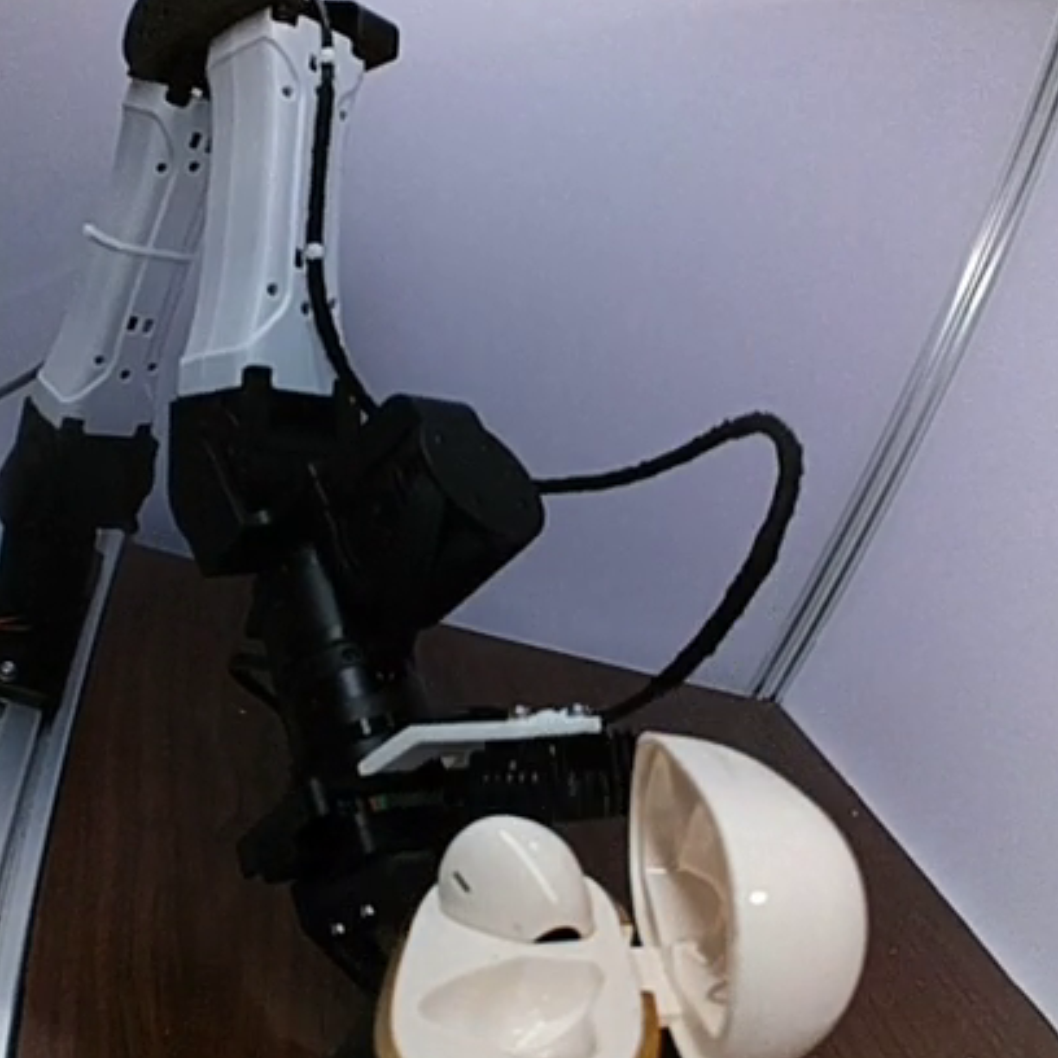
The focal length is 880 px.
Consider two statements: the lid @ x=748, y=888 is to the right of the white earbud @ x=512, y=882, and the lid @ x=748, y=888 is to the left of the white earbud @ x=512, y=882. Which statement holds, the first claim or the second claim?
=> the first claim
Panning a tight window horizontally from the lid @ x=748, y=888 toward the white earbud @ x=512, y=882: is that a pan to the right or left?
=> left
